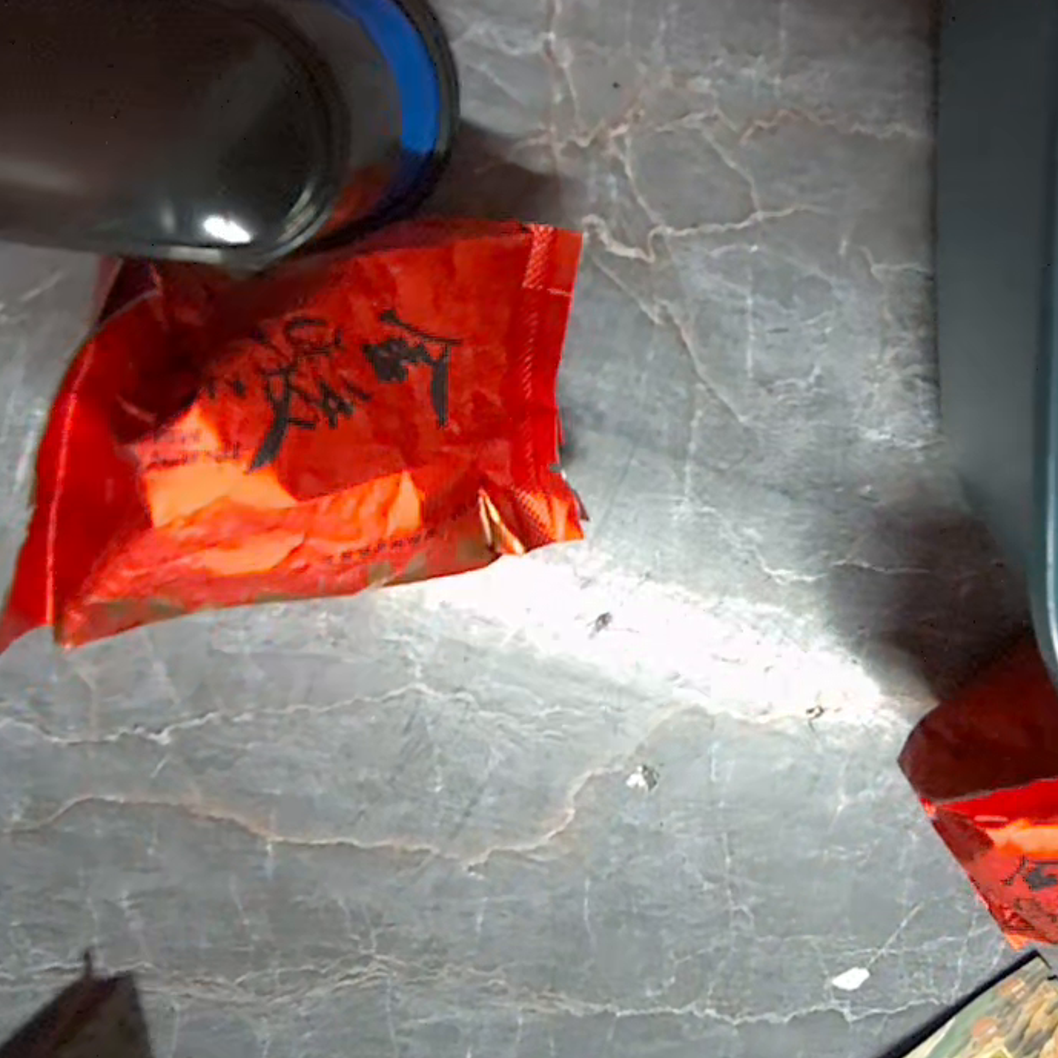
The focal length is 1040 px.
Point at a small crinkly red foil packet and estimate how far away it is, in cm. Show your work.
Location: (304, 426)
Opposite edges: (37, 463), (554, 391)
Size in pixels = sqrt((554 - 37)^2 + (463 - 391)^2) = 522 px
Physical size ≈ 7.2 cm
Depth = focal length * physical size / size in pixels = 1040 * 7.2 / 522 = 14.3 cm
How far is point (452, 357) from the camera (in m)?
0.153
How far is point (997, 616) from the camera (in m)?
0.219
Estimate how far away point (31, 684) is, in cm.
19.3
